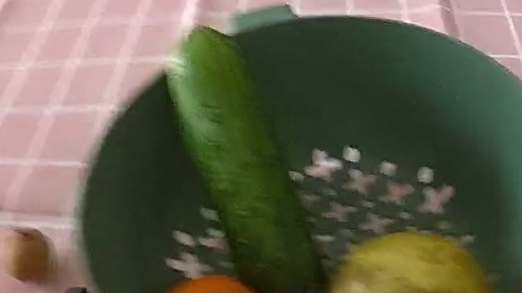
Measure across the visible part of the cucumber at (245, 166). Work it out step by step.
Actual size ~ 3.3 cm
Endpoints: (204, 183), (281, 152)
Apparent size = sqrt((281 - 204)**2 + (183 - 152)**2) = 83 px
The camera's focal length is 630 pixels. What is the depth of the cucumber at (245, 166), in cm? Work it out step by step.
Distance = focal length * actual size / apparent size = 630 * 3.3 / 83 = 25.0 cm
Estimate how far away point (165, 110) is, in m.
0.284
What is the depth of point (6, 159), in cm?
38.0
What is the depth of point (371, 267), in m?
0.224
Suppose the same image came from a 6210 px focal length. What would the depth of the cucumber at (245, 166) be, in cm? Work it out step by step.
Distance = focal length * actual size / apparent size = 6210 * 3.3 / 83 = 246.9 cm
